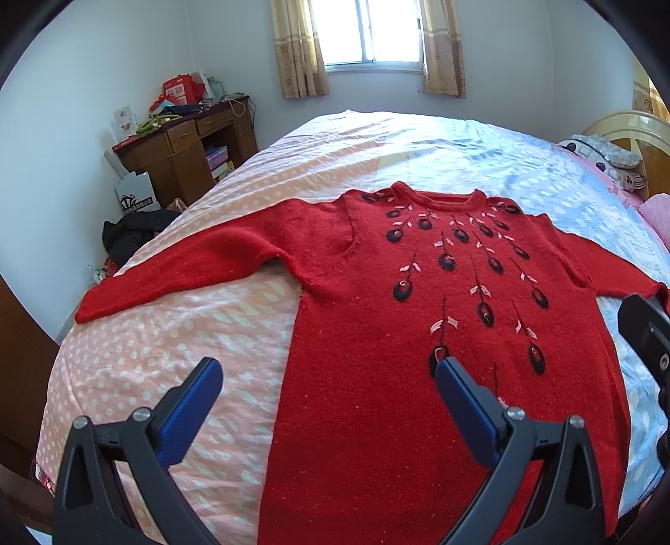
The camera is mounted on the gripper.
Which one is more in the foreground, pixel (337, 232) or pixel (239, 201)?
pixel (337, 232)
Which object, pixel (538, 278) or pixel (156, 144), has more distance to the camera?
pixel (156, 144)
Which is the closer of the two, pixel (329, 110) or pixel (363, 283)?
pixel (363, 283)
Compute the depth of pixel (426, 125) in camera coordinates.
33.4 in
